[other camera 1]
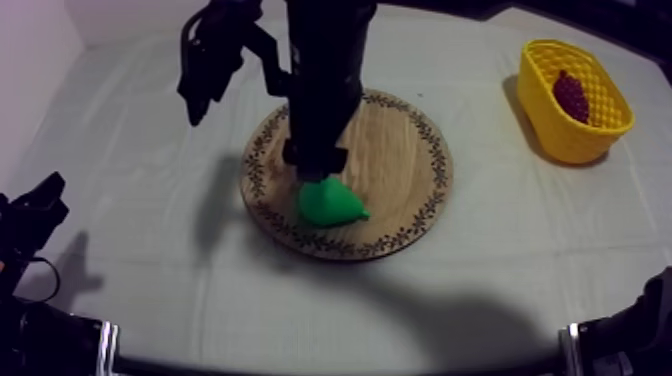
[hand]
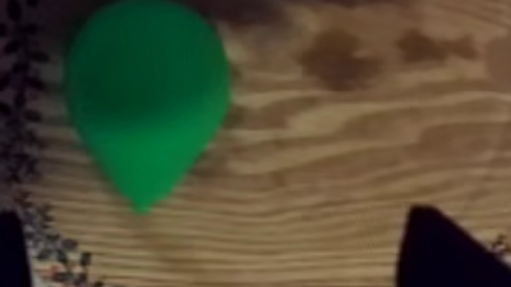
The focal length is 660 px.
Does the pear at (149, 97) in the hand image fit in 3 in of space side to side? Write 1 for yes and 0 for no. 1
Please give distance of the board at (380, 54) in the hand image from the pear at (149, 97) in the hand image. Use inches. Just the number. 4.7
